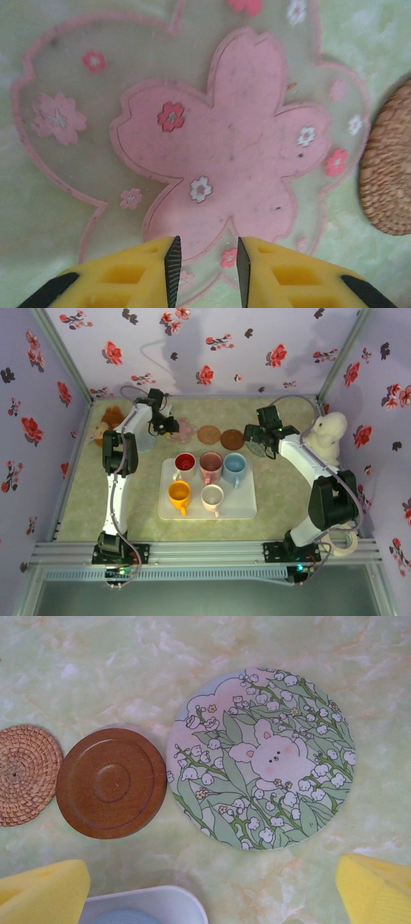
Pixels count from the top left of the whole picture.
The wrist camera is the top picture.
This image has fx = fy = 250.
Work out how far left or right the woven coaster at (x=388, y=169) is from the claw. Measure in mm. Right 105 mm.
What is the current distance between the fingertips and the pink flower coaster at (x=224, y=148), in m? 0.034 m.
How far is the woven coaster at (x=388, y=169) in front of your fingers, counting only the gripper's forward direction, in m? 0.057 m.
